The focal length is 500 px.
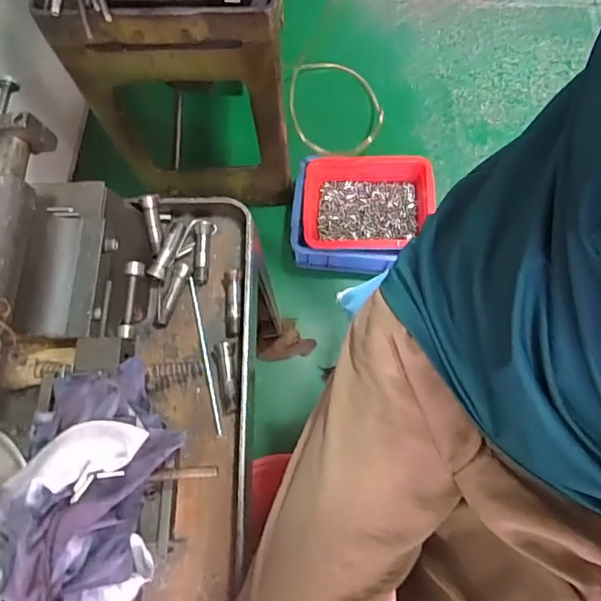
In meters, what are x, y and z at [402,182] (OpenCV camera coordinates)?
(0.271, -0.315, 1.286)

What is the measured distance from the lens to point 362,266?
1306 mm

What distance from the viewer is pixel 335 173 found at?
4.220 feet

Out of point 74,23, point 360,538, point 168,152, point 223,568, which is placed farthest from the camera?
point 168,152

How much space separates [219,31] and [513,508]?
74.9cm

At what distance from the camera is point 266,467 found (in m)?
0.865

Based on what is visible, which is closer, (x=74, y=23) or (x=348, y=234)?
(x=74, y=23)

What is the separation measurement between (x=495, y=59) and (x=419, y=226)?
74.0 cm

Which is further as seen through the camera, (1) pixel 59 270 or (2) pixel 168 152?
(2) pixel 168 152

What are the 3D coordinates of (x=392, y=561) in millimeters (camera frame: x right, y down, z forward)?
(76, 209, 429)

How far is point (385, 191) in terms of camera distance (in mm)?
1287

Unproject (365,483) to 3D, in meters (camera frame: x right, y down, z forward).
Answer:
(0.054, 0.146, 0.424)

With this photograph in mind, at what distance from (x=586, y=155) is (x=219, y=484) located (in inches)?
19.39

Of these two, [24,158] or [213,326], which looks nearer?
[24,158]

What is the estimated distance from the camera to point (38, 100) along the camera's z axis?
1.203m

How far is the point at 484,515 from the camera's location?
1.351 feet

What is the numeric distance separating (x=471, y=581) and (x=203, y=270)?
42.4 centimetres

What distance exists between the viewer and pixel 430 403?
0.433 m

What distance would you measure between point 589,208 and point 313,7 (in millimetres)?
1586

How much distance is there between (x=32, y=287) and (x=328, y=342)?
3.015ft

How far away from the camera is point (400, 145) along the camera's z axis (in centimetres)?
144.3

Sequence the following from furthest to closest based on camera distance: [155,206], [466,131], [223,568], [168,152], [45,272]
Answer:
[466,131] → [168,152] → [155,206] → [223,568] → [45,272]

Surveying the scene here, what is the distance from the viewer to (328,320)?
1.331 m
